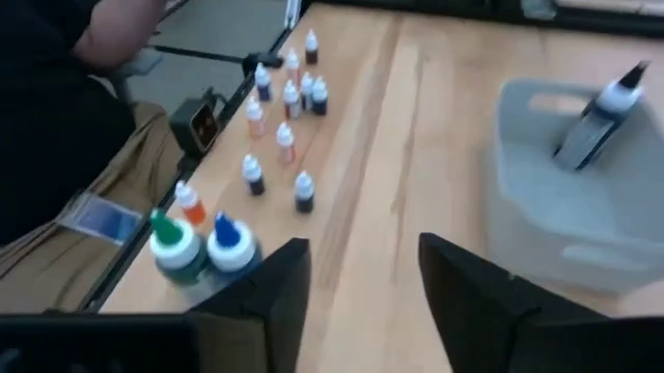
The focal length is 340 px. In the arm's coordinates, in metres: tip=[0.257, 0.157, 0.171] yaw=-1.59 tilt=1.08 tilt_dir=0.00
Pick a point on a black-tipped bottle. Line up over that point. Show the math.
Black-tipped bottle: pixel (605, 113)
Where the gripper would land: below the picture
Gap right in the picture ≈ 0.242 m
Gap up in the picture ≈ 0.203 m
Picture right, in the arm's axes = (cos(yaw), sin(yaw)) = (cos(-1.59), sin(-1.59)) = (-0.019, -1.000)
Picture up, in the arm's axes = (-sin(yaw), cos(yaw)) = (1.000, -0.019)
Move = gap right × picture right + gap up × picture up = 0.242 × (-0.019, -1.000) + 0.203 × (1.000, -0.019) = (0.198, -0.246) m
New position = tip + move = (0.257, 0.157) + (0.198, -0.246) = (0.455, -0.089) m
Length of the move = √(0.198² + (-0.246)²) = 0.316 m
Lined up before the move (within 0.02 m)? 0.316 ≥ 0.02, so no
